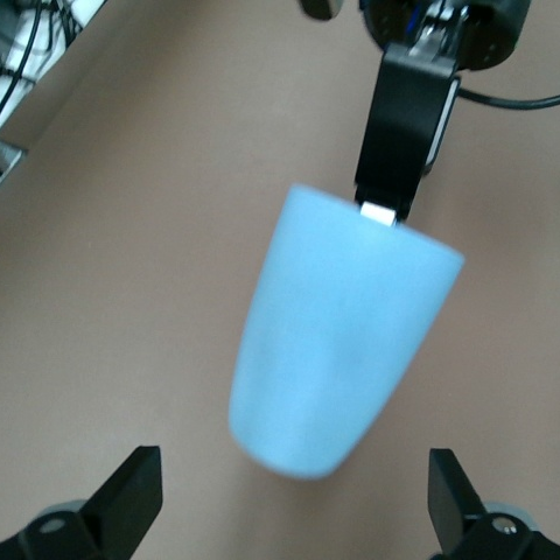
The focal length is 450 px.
Move the jaws to point at the light-blue cup at pixel (351, 292): how far each way? Measure in centimeters. Count right and down as positive. -> (2.4, -5.2)
